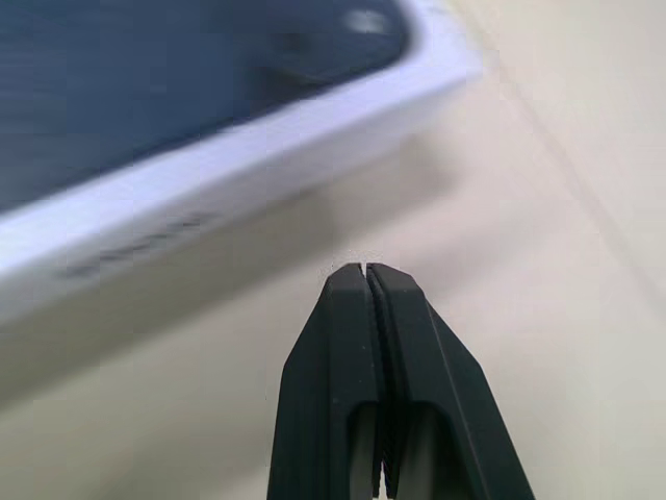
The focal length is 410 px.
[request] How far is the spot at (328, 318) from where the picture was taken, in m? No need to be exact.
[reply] 0.07 meters
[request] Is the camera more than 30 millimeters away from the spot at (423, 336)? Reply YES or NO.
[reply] YES
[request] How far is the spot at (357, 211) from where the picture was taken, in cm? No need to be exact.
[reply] 14 centimeters
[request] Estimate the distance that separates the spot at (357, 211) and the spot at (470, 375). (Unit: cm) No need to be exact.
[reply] 9 centimeters
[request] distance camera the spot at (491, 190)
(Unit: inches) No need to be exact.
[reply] 6 inches
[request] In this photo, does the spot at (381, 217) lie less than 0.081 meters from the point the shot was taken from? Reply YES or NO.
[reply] NO
